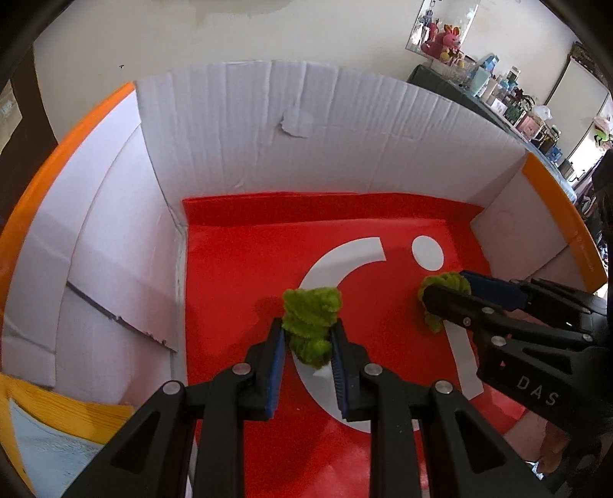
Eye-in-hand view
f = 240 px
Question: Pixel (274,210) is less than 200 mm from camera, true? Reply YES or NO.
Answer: YES

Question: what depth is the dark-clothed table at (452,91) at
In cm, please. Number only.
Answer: 60

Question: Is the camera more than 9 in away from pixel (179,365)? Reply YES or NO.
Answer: NO

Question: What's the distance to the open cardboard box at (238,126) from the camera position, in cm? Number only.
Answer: 11

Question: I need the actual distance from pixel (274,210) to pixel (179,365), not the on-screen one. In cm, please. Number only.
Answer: 12

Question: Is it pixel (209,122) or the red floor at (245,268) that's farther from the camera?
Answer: red floor at (245,268)

